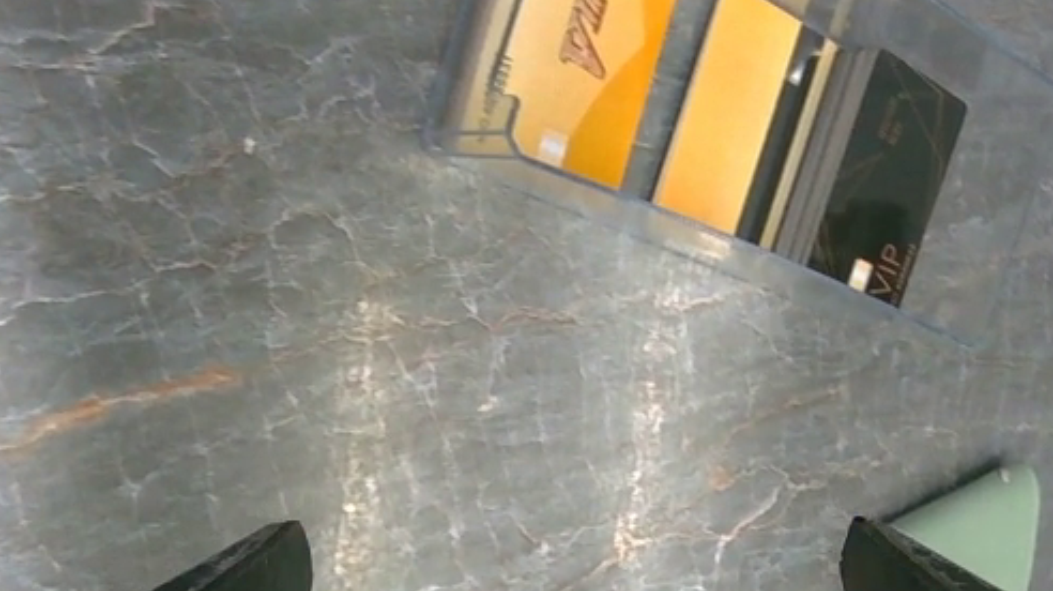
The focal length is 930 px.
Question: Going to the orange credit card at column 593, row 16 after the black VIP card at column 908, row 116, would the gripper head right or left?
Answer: left

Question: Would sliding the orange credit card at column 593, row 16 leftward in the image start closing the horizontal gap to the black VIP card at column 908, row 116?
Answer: no

